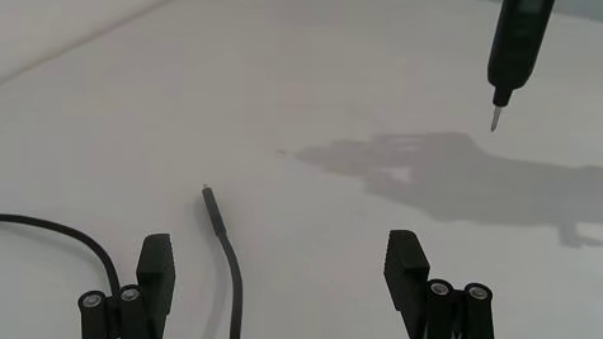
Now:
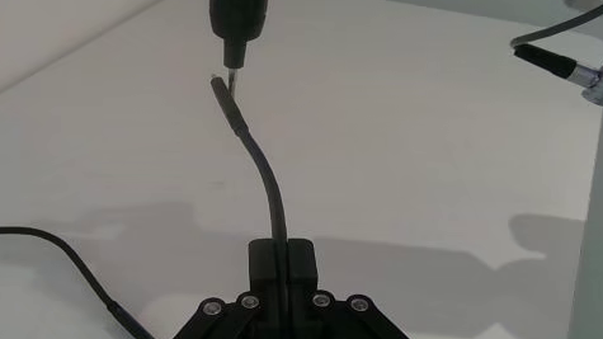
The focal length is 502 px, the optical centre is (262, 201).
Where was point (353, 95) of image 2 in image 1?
[409, 75]
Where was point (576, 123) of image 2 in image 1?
out of view
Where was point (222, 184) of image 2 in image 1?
[283, 151]
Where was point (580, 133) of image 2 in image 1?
out of view
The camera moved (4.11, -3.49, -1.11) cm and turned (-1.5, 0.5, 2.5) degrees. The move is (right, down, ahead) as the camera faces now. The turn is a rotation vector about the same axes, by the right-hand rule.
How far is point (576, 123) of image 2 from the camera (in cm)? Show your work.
Match in image 1: out of view, so can't triangulate
Estimated depth: about 42.6 cm
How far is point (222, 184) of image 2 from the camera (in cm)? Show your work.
Match in image 1: (283, 151)
Lens distortion: small
Corrected for the turn = (283, 151) rotated by (1.5, -0.5, -2.5) degrees = (276, 137)
Disparity in x = 276 - 222 = 54 px
Pixels from centre = 276 - 262 = 14 px
Depth = (focal length * move right - pixels from centre * move ahead) / disparity = (502 * 4.11 - 14 * (-1.11)) / 54 = (2063.22 - (-15.54)) / 54 = 2078.76 / 54 = 38.5 cm
